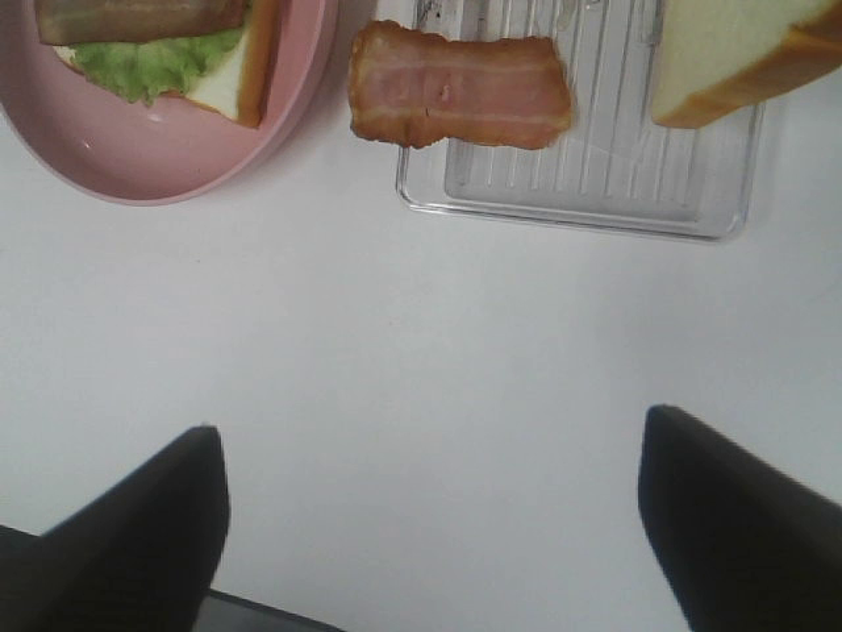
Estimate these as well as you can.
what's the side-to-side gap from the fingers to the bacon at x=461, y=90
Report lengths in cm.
2.1 to the right
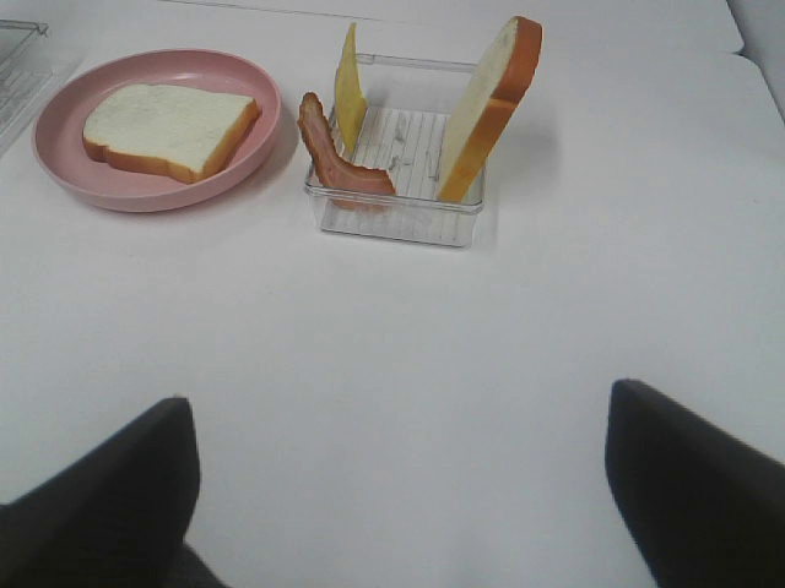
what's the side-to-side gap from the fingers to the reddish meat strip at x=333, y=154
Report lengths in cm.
3.8 to the left
